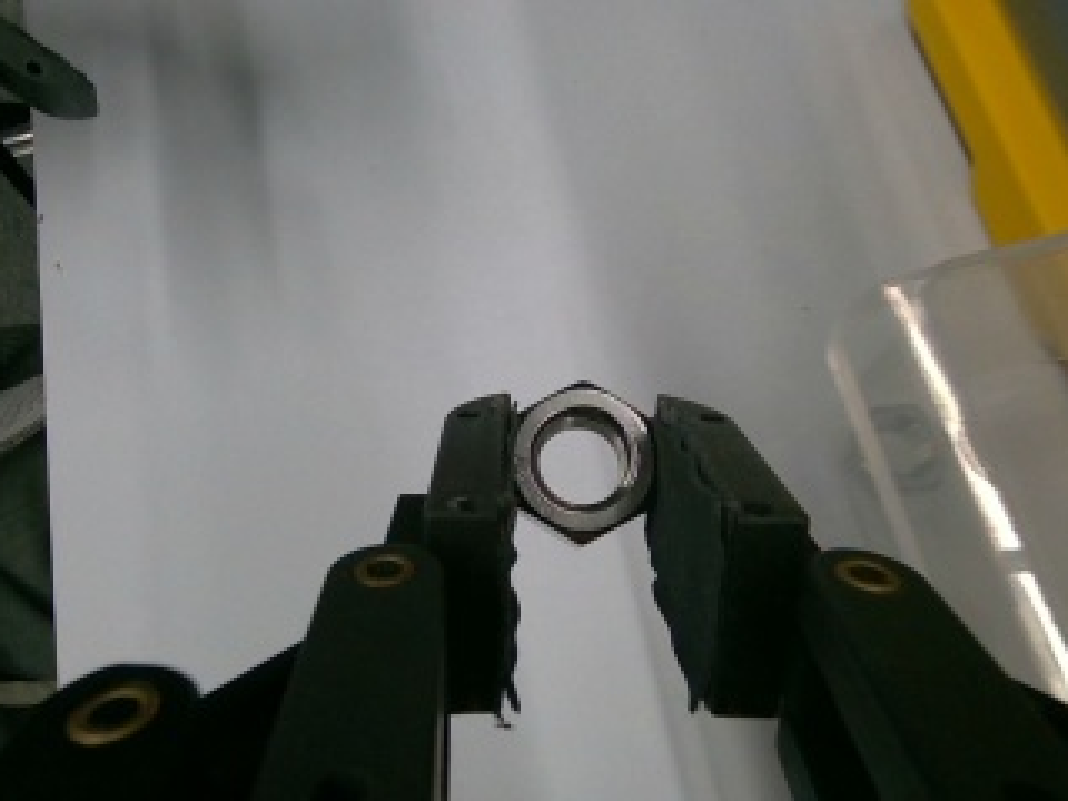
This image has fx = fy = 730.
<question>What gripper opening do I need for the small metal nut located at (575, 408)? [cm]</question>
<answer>1.8 cm</answer>
